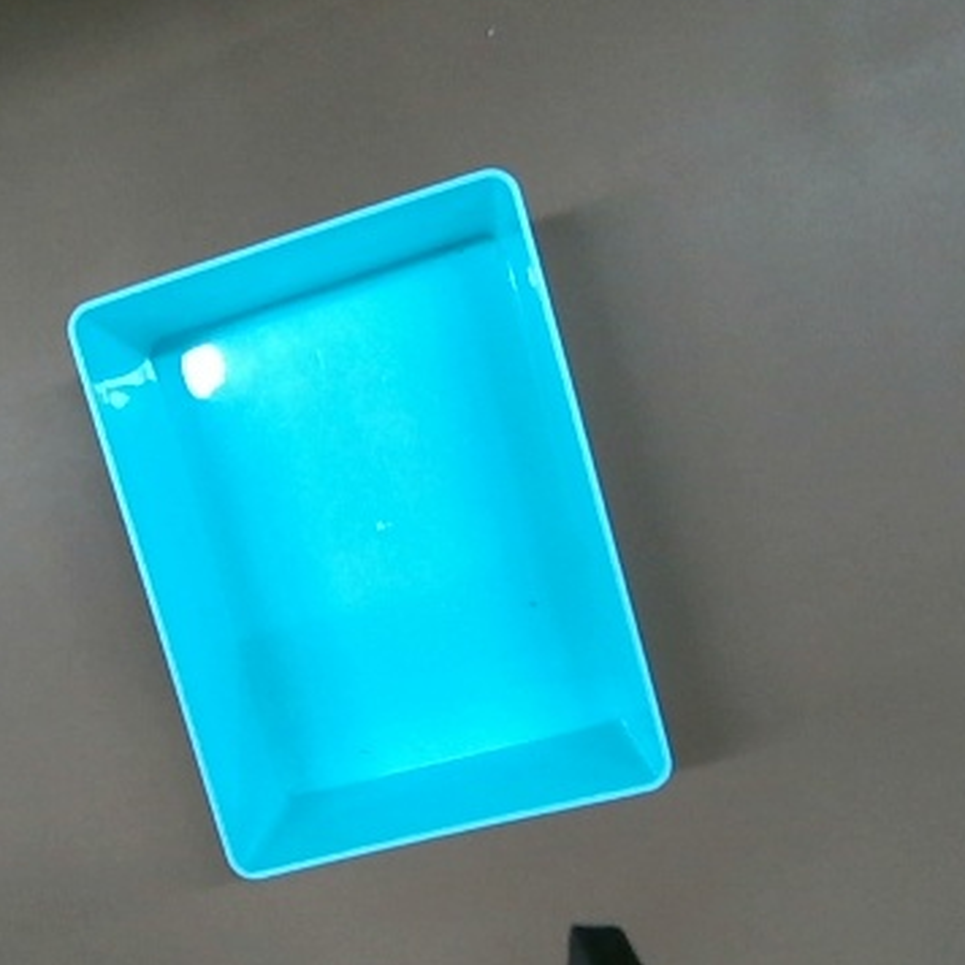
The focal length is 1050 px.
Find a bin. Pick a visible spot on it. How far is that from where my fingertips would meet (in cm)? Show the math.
Where the fingertips would meet: at (271, 949), depth ≈ 16.4 cm
Bin: at (172, 567), depth ≈ 58.5 cm
Forward = object depth - fingertip depth = 58.5 - 16.4 = 42.1 cm
Right of the fingertips ≈ -8.3 cm
Down from the fingertips ≈ -6.0 cm
Distance = sqrt(forward^2 + right^2 + down^2) = sqrt(42.1^2 + (-8.3)^2 + (-6.0)^2) = 43.3 cm
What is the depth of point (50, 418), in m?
0.651
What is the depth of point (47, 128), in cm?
63.0
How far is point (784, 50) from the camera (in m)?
0.566
